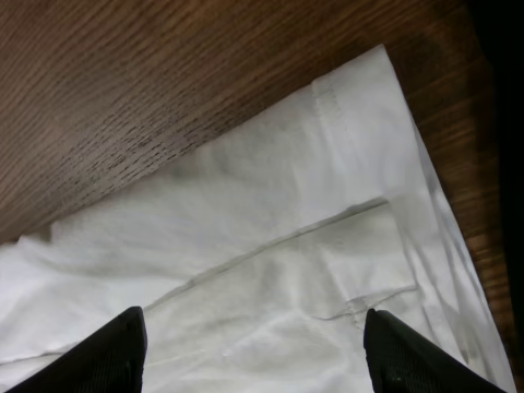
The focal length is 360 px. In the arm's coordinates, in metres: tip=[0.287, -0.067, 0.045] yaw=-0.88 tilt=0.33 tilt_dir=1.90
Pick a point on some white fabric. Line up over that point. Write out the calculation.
White fabric: pixel (289, 230)
Where the gripper would land: (300, 248)
Gap right in the image ≈ -0.005 m
Gap up in the image ≈ 0.007 m
Image right, in the arm's axes = (cos(yaw), sin(yaw)) = (cos(-0.88), sin(-0.88)) = (0.637, -0.771)
Image up, in the arm's axes = (-sin(yaw), cos(yaw)) = (0.771, 0.637)
Move = gap right × image right + gap up × image up = -0.005 × (0.637, -0.771) + 0.007 × (0.771, 0.637) = (0.002, 0.008) m
Goal = tip + move = (0.287, -0.067) + (0.002, 0.008) = (0.289, -0.059) m
Length of the move = √(0.002² + 0.008²) = 0.008 m
Lined up to begin with (within 0.02 m)? 0.008 < 0.02, so yes
